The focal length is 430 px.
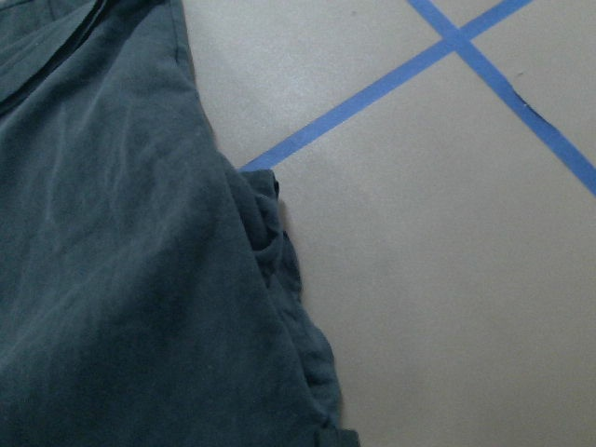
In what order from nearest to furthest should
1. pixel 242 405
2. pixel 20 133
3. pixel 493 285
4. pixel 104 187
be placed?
pixel 242 405
pixel 493 285
pixel 104 187
pixel 20 133

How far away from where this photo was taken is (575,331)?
0.18 meters

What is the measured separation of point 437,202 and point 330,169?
0.06 metres

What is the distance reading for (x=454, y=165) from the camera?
0.22 m

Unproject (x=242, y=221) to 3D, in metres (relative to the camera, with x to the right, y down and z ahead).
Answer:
(-0.025, 0.000, 0.189)

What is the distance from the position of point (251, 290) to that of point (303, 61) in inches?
5.68

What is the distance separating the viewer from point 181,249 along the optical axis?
18.1 centimetres

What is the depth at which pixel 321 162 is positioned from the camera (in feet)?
0.75

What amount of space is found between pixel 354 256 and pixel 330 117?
0.261 feet

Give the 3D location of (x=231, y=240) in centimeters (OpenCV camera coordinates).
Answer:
(-2.9, 0.8, 18.2)

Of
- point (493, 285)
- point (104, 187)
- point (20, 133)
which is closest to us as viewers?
point (493, 285)

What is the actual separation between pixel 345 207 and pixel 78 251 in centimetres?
13.6

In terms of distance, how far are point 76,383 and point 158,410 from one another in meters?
0.03

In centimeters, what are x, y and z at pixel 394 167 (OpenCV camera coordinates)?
(4.9, -2.8, 22.2)

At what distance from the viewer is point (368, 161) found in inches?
8.87

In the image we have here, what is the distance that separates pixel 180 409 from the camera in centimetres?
17.4

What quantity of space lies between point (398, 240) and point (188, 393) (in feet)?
0.38

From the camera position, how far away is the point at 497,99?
8.83 inches

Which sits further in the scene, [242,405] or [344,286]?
[344,286]

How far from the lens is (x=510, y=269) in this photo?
0.20 metres

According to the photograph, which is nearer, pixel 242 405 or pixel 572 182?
pixel 242 405

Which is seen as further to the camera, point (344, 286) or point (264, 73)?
point (264, 73)

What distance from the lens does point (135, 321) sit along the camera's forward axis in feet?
0.57
